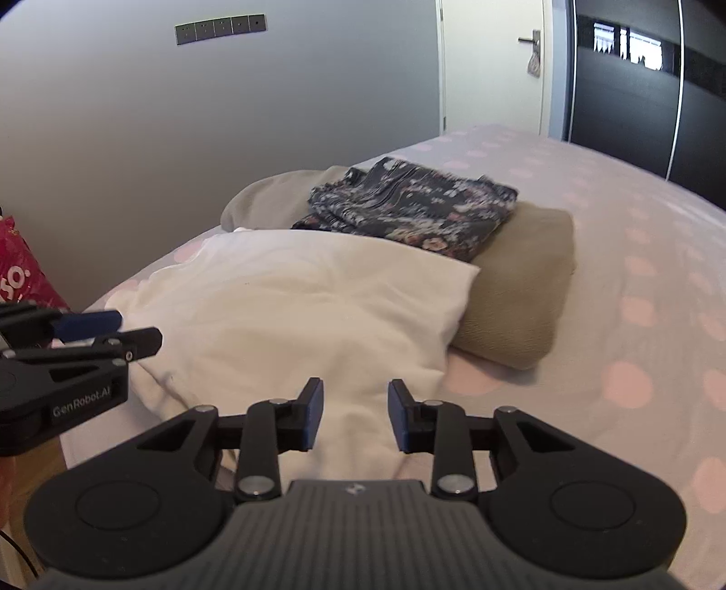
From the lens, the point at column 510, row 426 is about 8 centimeters away.
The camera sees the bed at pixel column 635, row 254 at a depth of 49 centimeters.
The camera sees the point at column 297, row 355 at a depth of 25 centimeters.
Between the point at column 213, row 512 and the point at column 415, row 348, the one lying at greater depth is the point at column 415, row 348.
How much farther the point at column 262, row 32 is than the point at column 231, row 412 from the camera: 91 centimeters.
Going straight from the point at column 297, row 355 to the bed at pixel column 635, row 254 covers 64 centimeters.
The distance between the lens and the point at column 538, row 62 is 155 centimeters.
